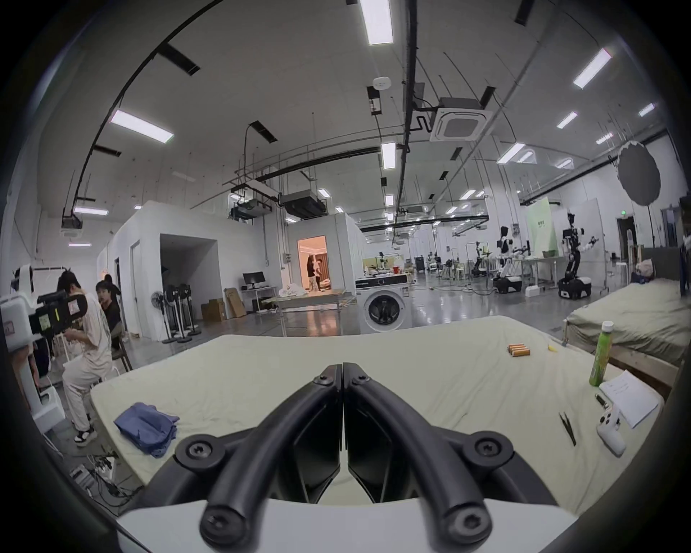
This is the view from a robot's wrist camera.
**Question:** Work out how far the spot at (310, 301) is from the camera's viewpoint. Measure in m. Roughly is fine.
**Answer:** Around 2.37 metres.

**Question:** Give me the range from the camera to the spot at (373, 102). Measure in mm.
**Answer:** Around 4172 millimetres.

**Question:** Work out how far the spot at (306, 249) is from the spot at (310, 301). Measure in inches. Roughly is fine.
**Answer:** Around 232 inches.

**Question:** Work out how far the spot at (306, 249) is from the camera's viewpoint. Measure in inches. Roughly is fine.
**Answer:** Around 314 inches.

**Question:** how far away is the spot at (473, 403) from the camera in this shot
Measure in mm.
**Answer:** Around 403 millimetres.

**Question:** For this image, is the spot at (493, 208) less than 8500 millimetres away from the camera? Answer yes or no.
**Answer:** Yes.

